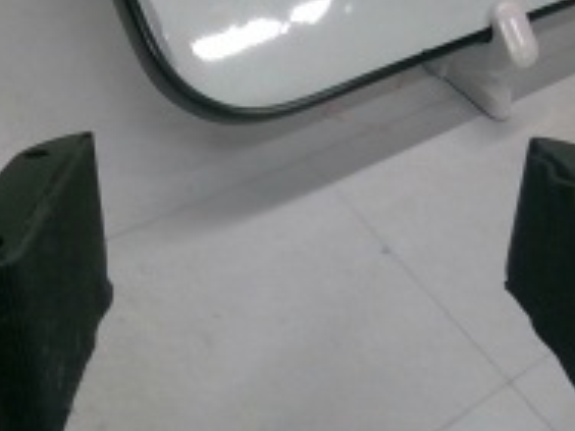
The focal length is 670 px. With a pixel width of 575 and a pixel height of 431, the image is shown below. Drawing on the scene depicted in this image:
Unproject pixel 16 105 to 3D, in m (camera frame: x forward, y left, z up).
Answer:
(0.218, 0.089, 0.036)

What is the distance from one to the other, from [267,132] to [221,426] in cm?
10.3

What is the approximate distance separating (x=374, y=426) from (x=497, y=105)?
0.129 m

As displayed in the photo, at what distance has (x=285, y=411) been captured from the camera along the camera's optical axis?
0.524 feet

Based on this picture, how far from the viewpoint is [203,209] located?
0.650 ft

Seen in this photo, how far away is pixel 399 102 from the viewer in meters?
0.240

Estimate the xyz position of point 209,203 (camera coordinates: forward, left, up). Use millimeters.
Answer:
(200, 24, 4)

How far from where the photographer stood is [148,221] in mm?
193

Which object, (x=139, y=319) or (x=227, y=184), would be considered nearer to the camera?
(x=139, y=319)

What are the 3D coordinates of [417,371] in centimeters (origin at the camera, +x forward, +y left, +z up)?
(17.1, -3.3, -4.0)

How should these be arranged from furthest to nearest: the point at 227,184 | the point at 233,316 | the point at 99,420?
the point at 227,184 > the point at 233,316 > the point at 99,420

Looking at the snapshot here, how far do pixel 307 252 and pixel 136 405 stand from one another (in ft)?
0.215

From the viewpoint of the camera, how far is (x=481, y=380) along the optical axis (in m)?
0.172

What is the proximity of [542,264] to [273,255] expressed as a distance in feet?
0.315

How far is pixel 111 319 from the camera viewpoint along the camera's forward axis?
17.1cm

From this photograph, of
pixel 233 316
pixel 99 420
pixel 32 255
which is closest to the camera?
pixel 32 255

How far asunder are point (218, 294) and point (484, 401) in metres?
0.074

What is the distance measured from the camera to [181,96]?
0.174 m

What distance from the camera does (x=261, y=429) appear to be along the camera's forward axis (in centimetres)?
15.6

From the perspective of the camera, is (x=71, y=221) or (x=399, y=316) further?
(x=399, y=316)

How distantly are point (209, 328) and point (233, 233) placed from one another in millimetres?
32

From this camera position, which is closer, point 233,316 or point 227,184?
point 233,316

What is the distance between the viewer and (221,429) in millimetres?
155
